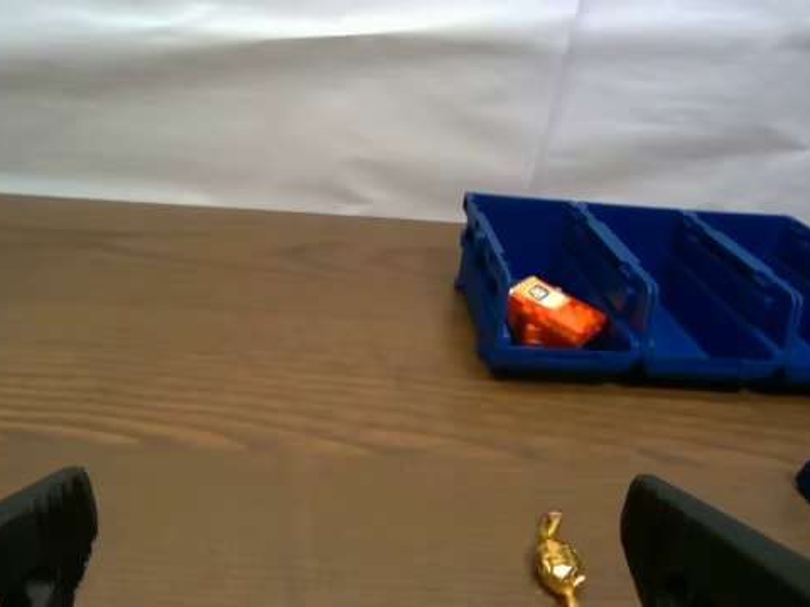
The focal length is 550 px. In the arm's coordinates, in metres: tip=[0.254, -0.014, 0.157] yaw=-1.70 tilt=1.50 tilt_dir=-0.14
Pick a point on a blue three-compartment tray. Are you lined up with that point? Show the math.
Blue three-compartment tray: pixel (697, 363)
Going straight down, the gripper lands: below the image
Gap right in the image ≈ 0.234 m
Gap up in the image ≈ 0.245 m
Image right, in the arm's axes = (cos(yaw), sin(yaw)) = (cos(-1.70), sin(-1.70)) = (-0.129, -0.992)
Image up, in the arm's axes = (-sin(yaw), cos(yaw)) = (0.992, -0.129)
Move = gap right · image right + gap up · image up = 0.234 · (-0.129, -0.992) + 0.245 · (0.992, -0.129) = (0.213, -0.264) m
New position = tip + move = (0.254, -0.014) + (0.213, -0.264) = (0.467, -0.278) m
Distance to move = √(0.213² + (-0.264)²) = 0.339 m
Lined up (within 0.02 m)? 0.339 ≥ 0.02, so no
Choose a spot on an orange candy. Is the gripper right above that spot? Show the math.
Orange candy: pixel (554, 314)
Going straight down, the gripper lands: below the image
Gap right in the image ≈ 0.138 m
Gap up in the image ≈ 0.269 m
Image right, in the arm's axes = (cos(yaw), sin(yaw)) = (cos(-1.70), sin(-1.70)) = (-0.129, -0.992)
Image up, in the arm's axes = (-sin(yaw), cos(yaw)) = (0.992, -0.129)
Move = gap right · image right + gap up · image up = 0.138 · (-0.129, -0.992) + 0.269 · (0.992, -0.129) = (0.249, -0.172) m
New position = tip + move = (0.254, -0.014) + (0.249, -0.172) = (0.503, -0.186) m
Distance to move = √(0.249² + (-0.172)²) = 0.303 m
Lined up (within 0.02 m)? 0.303 ≥ 0.02, so no
